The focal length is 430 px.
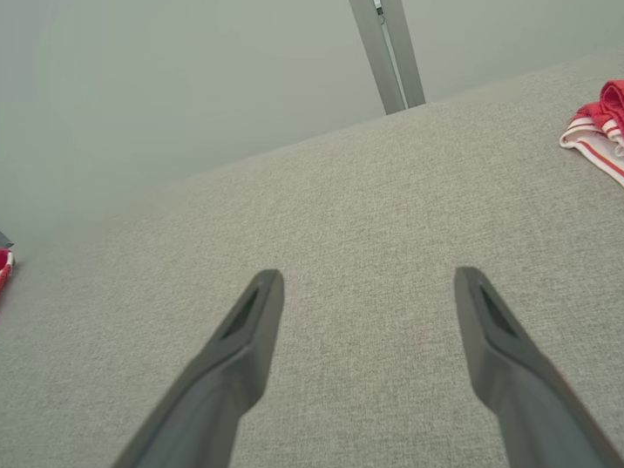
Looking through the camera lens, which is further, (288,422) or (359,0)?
(359,0)

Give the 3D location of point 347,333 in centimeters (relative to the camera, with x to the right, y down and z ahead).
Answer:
(2.0, 5.6, 24.1)

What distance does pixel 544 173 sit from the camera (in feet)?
0.90

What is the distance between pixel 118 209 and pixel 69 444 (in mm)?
340

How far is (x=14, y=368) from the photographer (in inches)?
14.15

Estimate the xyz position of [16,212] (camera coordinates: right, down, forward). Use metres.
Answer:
(-0.685, -0.050, 1.055)

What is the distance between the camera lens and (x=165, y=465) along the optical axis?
0.203 ft

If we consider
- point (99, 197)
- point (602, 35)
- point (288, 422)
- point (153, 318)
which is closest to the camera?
point (288, 422)

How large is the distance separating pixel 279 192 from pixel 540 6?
21.29 inches

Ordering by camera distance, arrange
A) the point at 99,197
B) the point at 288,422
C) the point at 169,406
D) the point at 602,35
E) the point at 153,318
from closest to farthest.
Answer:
the point at 169,406
the point at 288,422
the point at 153,318
the point at 602,35
the point at 99,197

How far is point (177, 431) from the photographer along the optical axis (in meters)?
0.07

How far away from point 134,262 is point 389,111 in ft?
1.77

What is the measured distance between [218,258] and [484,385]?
0.956 feet

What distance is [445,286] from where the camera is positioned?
0.776 feet

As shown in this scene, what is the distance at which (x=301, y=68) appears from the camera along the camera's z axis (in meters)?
0.76

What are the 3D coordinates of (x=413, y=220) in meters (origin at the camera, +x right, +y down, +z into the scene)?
(0.070, -0.009, 0.290)

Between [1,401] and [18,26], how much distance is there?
0.72 meters

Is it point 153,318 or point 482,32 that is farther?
point 482,32

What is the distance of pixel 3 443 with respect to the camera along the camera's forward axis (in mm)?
299

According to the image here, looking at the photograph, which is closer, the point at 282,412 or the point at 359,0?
the point at 282,412

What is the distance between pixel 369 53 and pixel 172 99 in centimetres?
37.2

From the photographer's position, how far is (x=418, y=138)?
387mm

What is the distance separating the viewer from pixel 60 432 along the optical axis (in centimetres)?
28.2
